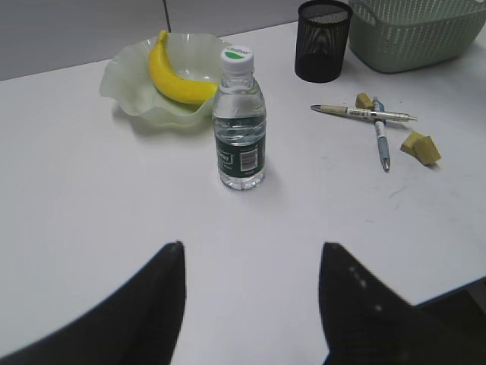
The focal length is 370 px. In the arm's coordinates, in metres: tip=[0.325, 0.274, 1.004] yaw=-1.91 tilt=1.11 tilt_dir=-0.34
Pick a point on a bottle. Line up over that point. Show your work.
Bottle: at (238, 106)
Going straight down, the gripper lands: below the picture
Offset right in the picture ≈ -0.008 m
Offset up in the picture ≈ 0.240 m
Picture right, in the arm's axes = (cos(yaw), sin(yaw)) = (cos(-1.91), sin(-1.91)) = (-0.333, -0.943)
Picture up, in the arm's axes = (-sin(yaw), cos(yaw)) = (0.943, -0.333)
Move = offset right * picture right + offset up * picture up = -0.008 * (-0.333, -0.943) + 0.240 * (0.943, -0.333) = (0.229, -0.072) m
Target = tip + move = (0.325, 0.274) + (0.229, -0.072) = (0.554, 0.202) m
Length of the move = sqrt(0.229^2 + (-0.072)^2) = 0.240 m
Lined up already (within 0.02 m)? 0.240 >= 0.02, so no
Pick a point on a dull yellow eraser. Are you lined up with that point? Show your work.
Dull yellow eraser: at (407, 146)
Going straight down, the gripper lands: below the picture
Offset right in the picture ≈ 0.205 m
Offset up in the picture ≈ 0.293 m
Picture right, in the arm's axes = (cos(yaw), sin(yaw)) = (cos(-1.91), sin(-1.91)) = (-0.333, -0.943)
Picture up, in the arm's axes = (-sin(yaw), cos(yaw)) = (0.943, -0.333)
Move = offset right * picture right + offset up * picture up = 0.205 * (-0.333, -0.943) + 0.293 * (0.943, -0.333) = (0.208, -0.291) m
Target = tip + move = (0.325, 0.274) + (0.208, -0.291) = (0.533, -0.017) m
Length of the move = sqrt(0.208^2 + (-0.291)^2) = 0.358 m
Lined up (within 0.02 m)? 0.358 >= 0.02, so no
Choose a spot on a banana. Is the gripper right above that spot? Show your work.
Banana: at (187, 91)
Going straight down, the gripper lands: below the picture
Offset right in the picture ≈ -0.085 m
Offset up in the picture ≈ 0.389 m
Picture right, in the arm's axes = (cos(yaw), sin(yaw)) = (cos(-1.91), sin(-1.91)) = (-0.333, -0.943)
Picture up, in the arm's axes = (-sin(yaw), cos(yaw)) = (0.943, -0.333)
Move = offset right * picture right + offset up * picture up = -0.085 * (-0.333, -0.943) + 0.389 * (0.943, -0.333) = (0.395, -0.049) m
Target = tip + move = (0.325, 0.274) + (0.395, -0.049) = (0.720, 0.225) m
Length of the move = sqrt(0.395^2 + (-0.049)^2) = 0.398 m
Lined up (within 0.02 m)? 0.398 >= 0.02, so no
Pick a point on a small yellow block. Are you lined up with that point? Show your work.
Small yellow block: at (426, 150)
Going straight down, the gripper lands: below the picture
Offset right in the picture ≈ 0.219 m
Offset up in the picture ≈ 0.273 m
Picture right, in the arm's axes = (cos(yaw), sin(yaw)) = (cos(-1.91), sin(-1.91)) = (-0.333, -0.943)
Picture up, in the arm's axes = (-sin(yaw), cos(yaw)) = (0.943, -0.333)
Move = offset right * picture right + offset up * picture up = 0.219 * (-0.333, -0.943) + 0.273 * (0.943, -0.333) = (0.185, -0.297) m
Target = tip + move = (0.325, 0.274) + (0.185, -0.297) = (0.510, -0.023) m
Length of the move = sqrt(0.185^2 + (-0.297)^2) = 0.350 m
Lined up (within 0.02 m)? 0.350 >= 0.02, so no
